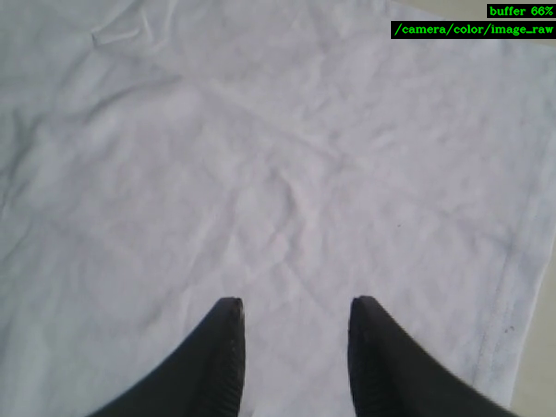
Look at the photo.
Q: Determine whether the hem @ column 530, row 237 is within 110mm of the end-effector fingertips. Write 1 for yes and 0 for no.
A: 0
